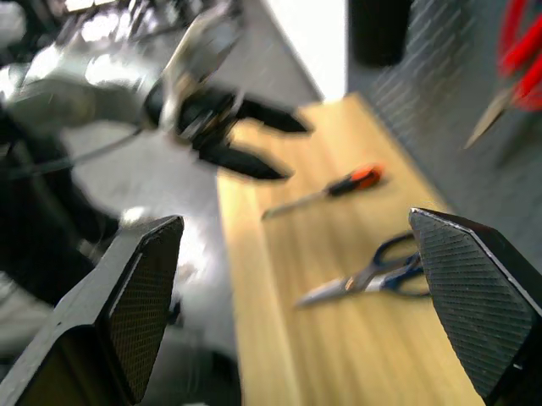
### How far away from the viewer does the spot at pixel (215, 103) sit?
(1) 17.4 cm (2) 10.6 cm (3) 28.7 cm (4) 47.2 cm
3

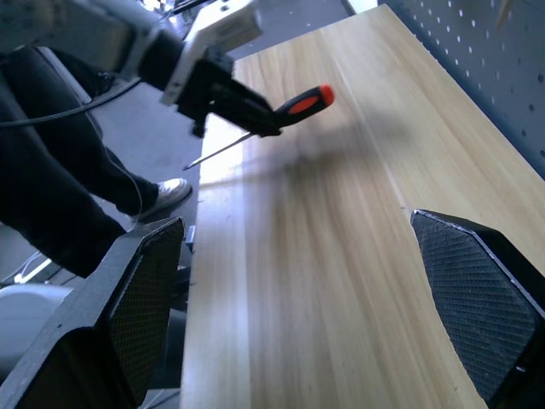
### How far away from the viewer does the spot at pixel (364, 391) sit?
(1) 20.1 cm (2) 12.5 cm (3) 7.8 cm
1

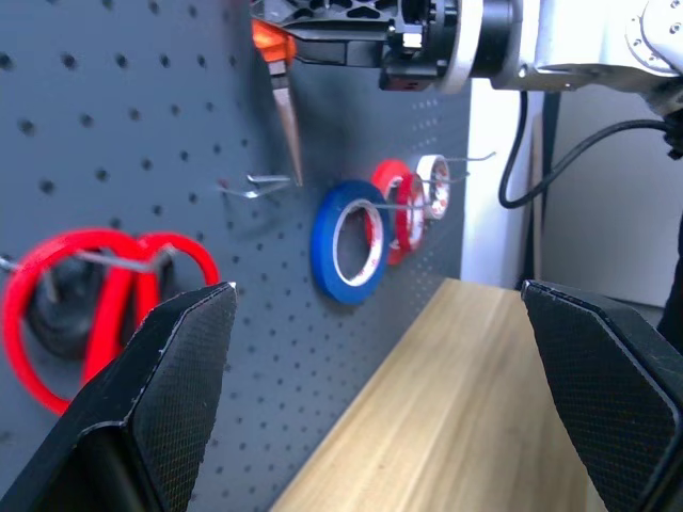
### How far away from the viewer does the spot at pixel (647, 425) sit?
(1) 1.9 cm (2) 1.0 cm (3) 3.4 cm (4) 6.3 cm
4

